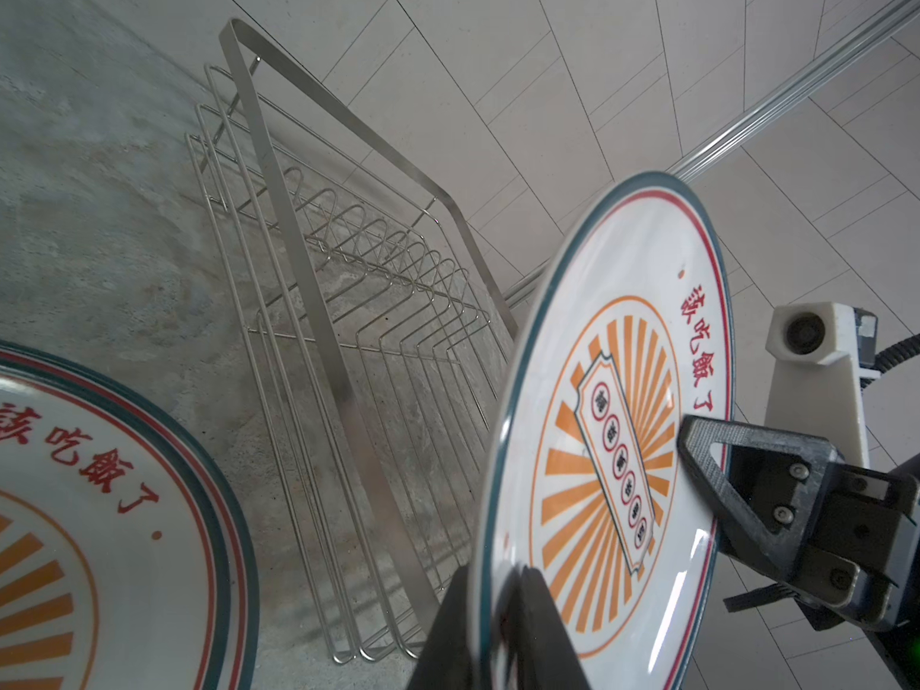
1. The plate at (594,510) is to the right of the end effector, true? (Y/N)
Y
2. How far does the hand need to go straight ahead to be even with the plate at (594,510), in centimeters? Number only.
3.3
